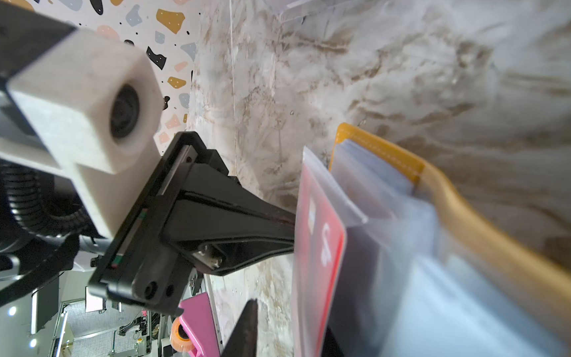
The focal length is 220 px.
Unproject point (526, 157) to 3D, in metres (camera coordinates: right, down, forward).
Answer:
(0.069, -0.006, 0.065)

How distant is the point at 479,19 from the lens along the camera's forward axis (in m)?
0.075

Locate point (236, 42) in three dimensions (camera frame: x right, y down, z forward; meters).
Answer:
(-0.058, -0.149, 0.264)

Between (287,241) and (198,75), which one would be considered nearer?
(287,241)

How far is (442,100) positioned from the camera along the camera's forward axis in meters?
0.084

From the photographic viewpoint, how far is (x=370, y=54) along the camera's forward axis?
110 millimetres

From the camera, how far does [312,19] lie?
0.148 m

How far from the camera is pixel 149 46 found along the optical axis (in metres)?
0.492

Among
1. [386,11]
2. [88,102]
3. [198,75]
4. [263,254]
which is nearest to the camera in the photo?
[88,102]

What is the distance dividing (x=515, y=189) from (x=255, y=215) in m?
0.101

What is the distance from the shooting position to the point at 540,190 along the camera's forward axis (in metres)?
0.063

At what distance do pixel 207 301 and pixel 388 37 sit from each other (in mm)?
370

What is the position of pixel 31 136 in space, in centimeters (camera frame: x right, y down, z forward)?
(-7.4, -1.1, 6.4)

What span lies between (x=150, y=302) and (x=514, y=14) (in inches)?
6.75

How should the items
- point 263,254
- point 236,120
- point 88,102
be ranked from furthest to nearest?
point 236,120 → point 263,254 → point 88,102

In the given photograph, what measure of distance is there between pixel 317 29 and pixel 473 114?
0.342ft

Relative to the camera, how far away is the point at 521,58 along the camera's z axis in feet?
0.220

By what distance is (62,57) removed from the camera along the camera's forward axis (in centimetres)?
6.0

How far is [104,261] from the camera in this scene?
10.6cm

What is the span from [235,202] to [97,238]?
9.3cm

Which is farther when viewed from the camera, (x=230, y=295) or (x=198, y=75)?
(x=198, y=75)
